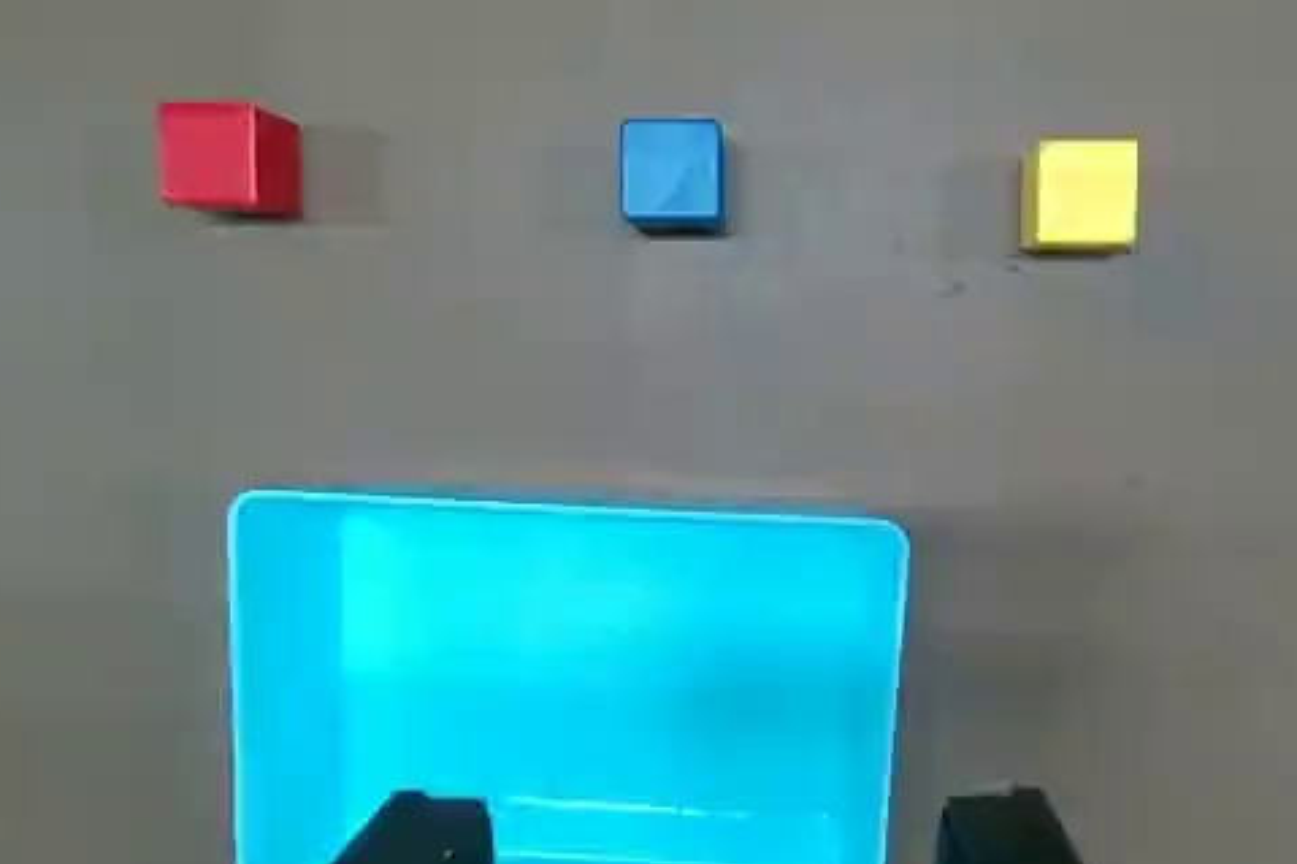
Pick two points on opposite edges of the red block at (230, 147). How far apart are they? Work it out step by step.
Real size: about 5.5 cm
Edge pixels: (230, 101), (230, 215)
Size in the image = 215 - 101 = 114 px
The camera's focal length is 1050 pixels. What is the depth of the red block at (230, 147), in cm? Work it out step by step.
Distance from the camera = focal length * real size / size in the image = 1050 * 5.5 / 114 = 50.7 cm
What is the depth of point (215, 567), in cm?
59.5
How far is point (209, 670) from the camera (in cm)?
60.4
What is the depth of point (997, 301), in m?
0.571
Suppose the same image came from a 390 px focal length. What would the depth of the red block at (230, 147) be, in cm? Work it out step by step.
Distance from the camera = focal length * real size / size in the image = 390 * 5.5 / 114 = 18.8 cm
